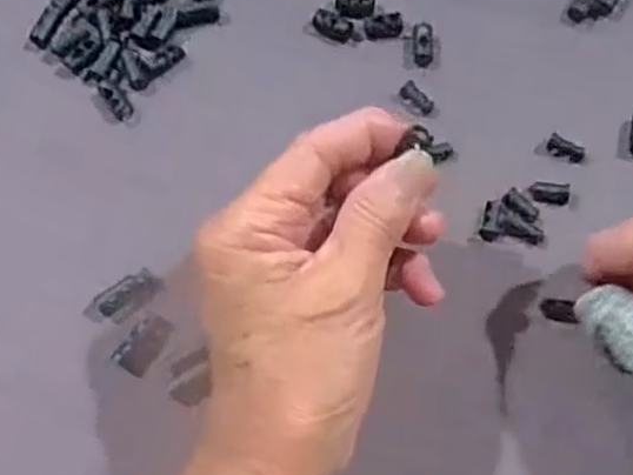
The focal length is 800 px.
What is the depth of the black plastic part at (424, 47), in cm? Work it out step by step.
Edges: (424, 22), (423, 68)
Physical size ~ 2.1 cm
Size in the image = sqrt((424 - 423)**2 + (68 - 22)**2) = 46 px
Depth = focal length * physical size / size in the image = 800 * 2.1 / 46 = 36.5 cm
